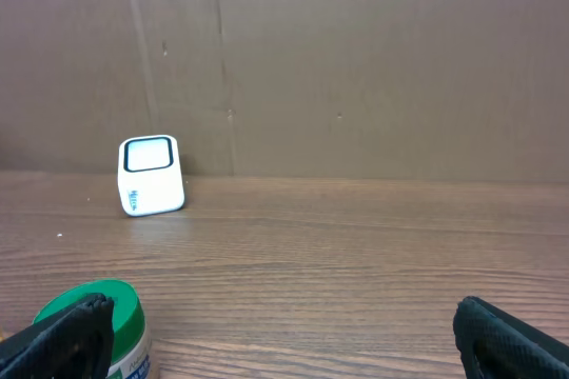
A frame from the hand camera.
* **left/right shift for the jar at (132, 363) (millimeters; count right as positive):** -109
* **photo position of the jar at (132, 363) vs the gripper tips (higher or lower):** lower
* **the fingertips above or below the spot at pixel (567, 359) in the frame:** above
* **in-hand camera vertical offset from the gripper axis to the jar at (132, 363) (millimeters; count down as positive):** 133
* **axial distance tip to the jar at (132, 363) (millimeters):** 88
